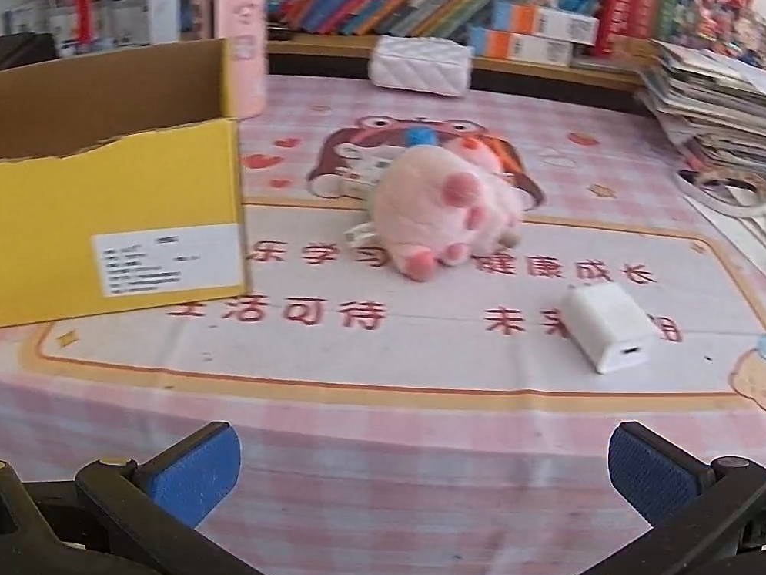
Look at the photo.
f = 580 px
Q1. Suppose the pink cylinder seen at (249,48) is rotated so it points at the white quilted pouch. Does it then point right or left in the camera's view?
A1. Right.

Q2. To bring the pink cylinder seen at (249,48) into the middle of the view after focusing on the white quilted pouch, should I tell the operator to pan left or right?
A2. Left.

